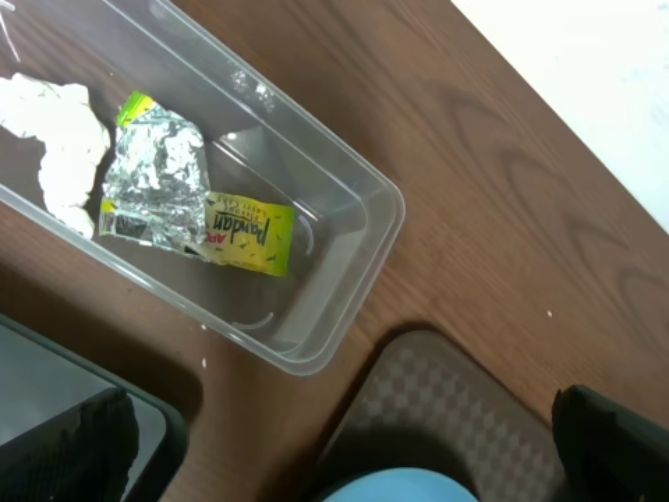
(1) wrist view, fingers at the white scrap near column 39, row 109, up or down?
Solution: Up
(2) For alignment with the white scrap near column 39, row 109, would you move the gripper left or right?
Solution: Left
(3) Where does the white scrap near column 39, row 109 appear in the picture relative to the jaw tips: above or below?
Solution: Above
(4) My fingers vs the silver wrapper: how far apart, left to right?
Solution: 5 in to the left
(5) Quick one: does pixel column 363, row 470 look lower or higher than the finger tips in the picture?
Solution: Lower
